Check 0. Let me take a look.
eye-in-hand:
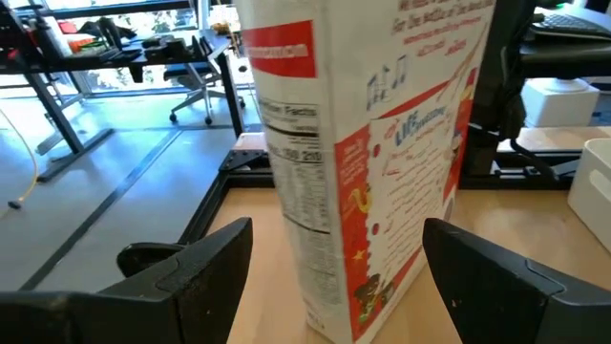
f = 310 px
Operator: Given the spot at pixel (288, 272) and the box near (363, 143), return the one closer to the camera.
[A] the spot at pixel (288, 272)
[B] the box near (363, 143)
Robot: B
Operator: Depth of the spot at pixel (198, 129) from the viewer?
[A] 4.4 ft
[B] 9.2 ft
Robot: B
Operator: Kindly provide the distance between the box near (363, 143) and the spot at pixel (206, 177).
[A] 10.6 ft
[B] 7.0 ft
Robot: B
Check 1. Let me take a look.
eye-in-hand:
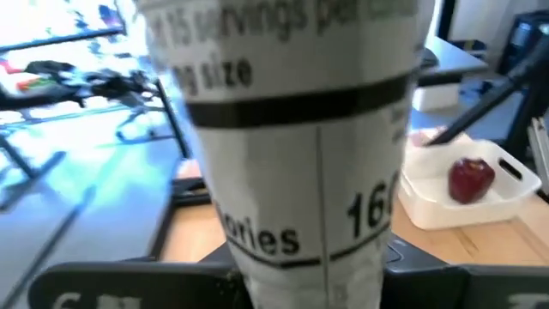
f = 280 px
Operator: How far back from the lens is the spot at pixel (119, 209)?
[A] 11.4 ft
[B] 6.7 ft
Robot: B
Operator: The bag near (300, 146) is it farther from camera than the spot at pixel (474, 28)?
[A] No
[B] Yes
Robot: A
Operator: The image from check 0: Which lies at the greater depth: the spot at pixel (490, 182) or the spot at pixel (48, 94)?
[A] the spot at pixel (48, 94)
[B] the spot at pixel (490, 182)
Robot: A
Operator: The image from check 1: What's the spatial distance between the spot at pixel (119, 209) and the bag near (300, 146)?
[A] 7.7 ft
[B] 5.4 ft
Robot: A
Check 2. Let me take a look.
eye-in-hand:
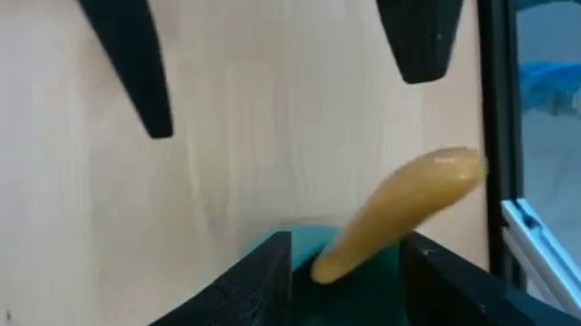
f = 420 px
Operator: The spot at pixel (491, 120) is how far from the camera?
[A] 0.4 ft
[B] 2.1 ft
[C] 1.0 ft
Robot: C
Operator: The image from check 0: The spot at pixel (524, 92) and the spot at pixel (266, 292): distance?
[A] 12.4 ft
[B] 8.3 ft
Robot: B
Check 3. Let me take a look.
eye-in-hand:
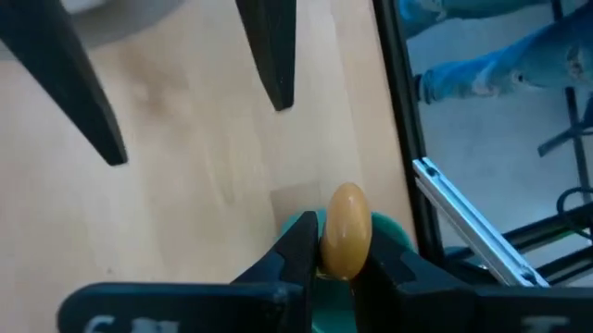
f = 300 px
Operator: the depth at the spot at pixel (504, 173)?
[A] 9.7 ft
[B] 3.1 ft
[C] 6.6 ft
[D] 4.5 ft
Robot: D
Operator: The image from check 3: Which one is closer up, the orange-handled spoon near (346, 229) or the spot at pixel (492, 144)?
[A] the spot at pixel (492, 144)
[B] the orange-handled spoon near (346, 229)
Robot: B
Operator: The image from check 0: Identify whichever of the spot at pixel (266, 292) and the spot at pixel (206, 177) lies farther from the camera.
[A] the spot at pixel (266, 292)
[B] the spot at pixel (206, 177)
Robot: B
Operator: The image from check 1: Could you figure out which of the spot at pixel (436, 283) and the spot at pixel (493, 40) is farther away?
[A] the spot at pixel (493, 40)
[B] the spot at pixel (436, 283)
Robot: A
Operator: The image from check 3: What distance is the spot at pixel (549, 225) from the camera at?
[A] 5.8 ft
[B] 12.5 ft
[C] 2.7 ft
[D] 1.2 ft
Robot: D
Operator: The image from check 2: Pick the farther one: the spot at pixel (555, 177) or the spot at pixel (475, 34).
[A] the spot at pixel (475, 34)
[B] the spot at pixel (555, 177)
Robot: B
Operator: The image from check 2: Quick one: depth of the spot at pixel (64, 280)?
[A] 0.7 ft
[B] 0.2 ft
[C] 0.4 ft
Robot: A
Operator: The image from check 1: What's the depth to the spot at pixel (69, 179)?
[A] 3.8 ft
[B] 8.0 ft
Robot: B
